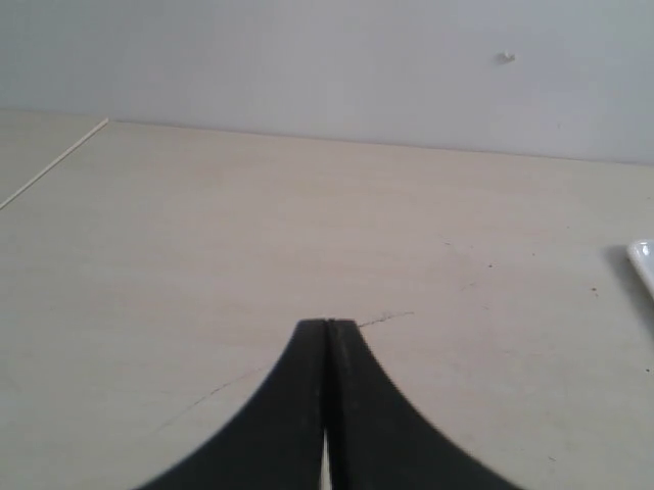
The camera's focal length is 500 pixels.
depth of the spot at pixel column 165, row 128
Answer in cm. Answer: about 68.9 centimetres
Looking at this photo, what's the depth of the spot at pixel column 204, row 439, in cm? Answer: about 29.6 centimetres
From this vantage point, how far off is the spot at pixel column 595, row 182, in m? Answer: about 0.582 metres
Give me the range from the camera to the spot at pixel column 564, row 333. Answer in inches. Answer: about 14.8 inches
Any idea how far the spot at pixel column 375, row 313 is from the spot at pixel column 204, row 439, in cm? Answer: about 15.3 centimetres
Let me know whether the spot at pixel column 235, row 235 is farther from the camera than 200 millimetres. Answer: yes
